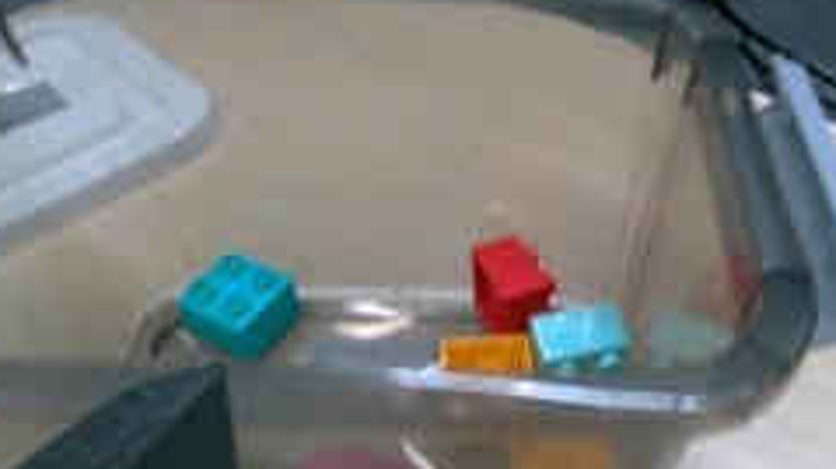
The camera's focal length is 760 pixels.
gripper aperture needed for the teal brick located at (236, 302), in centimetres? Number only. 3.7
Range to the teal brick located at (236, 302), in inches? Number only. 11.3
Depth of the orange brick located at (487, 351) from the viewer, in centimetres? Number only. 27.3
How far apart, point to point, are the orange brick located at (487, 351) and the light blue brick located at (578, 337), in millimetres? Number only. 33
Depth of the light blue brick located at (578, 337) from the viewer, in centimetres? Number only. 26.7
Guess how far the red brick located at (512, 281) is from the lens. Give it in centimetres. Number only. 28.1
